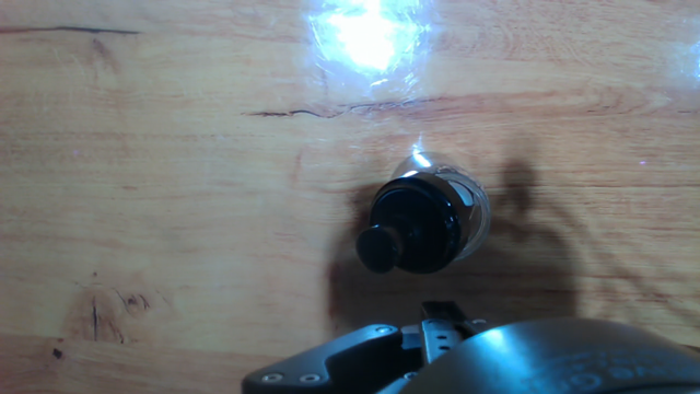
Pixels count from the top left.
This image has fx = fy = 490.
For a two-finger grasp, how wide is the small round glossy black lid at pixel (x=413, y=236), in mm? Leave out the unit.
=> 60
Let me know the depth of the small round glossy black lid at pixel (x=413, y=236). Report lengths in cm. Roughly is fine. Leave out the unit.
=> 29
